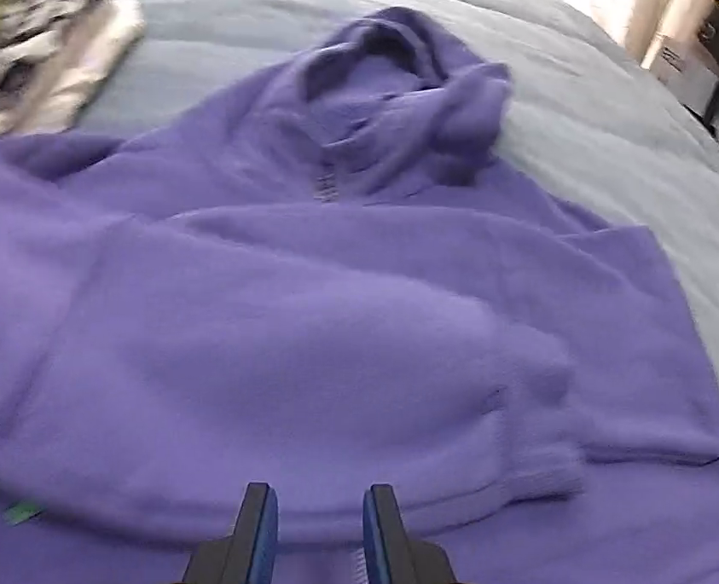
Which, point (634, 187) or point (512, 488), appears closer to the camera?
point (512, 488)

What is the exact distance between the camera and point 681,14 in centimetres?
121.2

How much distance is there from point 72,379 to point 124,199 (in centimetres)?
14.7

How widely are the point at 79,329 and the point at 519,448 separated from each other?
0.693 ft

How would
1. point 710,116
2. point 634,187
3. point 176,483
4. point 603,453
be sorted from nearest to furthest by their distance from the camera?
1. point 176,483
2. point 603,453
3. point 634,187
4. point 710,116

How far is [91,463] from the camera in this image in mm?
180

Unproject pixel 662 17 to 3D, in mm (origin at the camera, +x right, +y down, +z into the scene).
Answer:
(950, -889, 1294)

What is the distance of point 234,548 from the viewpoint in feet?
0.273

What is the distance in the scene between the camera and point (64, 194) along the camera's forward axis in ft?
0.951

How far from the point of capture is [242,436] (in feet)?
0.680

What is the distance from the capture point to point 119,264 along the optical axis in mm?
240

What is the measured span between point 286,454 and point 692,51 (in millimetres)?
1653

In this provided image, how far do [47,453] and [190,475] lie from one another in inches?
2.38

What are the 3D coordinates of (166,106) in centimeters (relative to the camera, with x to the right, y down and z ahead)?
(-15.0, -15.3, 38.5)

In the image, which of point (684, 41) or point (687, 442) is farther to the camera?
point (684, 41)

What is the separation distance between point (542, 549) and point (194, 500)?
0.158m

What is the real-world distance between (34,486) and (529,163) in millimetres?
444

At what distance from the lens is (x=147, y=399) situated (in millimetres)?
203

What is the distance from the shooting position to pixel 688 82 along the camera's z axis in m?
1.263

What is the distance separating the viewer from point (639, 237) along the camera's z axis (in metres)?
0.404

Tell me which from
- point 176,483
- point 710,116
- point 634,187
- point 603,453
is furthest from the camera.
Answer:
point 710,116

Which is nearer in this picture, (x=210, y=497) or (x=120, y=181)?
(x=210, y=497)

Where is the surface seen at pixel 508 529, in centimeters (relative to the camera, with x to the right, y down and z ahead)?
(7.0, 10.6, 21.7)
